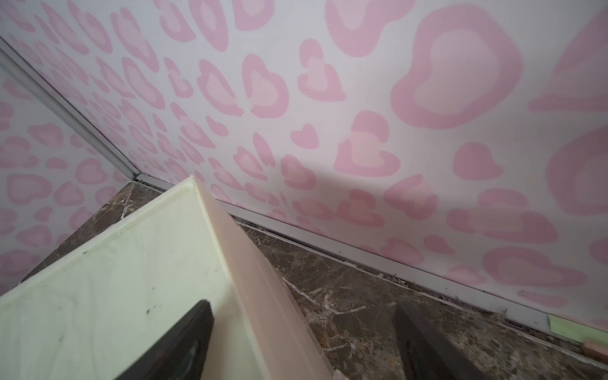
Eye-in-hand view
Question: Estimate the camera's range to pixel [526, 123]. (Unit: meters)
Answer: 0.137 m

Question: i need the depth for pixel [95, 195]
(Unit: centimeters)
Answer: 62.6 cm

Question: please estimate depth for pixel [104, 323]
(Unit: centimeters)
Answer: 11.6 cm

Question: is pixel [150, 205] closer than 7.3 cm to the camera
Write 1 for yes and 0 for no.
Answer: 0

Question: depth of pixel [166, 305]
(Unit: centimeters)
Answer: 11.5 cm

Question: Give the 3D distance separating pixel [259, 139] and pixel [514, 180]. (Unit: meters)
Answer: 0.255 m

